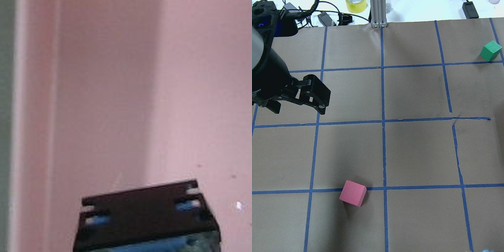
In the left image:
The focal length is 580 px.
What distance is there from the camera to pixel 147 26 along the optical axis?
0.320 meters

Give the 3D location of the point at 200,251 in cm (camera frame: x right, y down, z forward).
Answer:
(1.7, 2.9, 13.8)

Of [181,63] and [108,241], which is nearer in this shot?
[108,241]

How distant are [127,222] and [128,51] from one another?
18.6cm

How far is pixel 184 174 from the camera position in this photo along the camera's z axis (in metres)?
0.342

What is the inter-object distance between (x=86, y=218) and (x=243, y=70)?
0.200 meters

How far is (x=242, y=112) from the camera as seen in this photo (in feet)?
1.101

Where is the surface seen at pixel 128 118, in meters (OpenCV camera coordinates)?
(0.001, -0.004, 0.331)

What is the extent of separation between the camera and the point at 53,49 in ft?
1.042

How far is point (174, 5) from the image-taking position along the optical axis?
31.8 cm

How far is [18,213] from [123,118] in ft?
0.319

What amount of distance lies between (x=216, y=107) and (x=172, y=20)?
56mm

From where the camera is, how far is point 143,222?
146 millimetres

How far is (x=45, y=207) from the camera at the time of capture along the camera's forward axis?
0.339 m

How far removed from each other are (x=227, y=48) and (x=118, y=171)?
93 mm

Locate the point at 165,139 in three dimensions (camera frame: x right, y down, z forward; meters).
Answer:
(0.022, 0.008, 0.336)

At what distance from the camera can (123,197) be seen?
6.50 inches

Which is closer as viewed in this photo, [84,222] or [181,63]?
[84,222]

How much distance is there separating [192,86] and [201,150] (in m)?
0.038

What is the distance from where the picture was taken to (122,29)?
1.046 feet
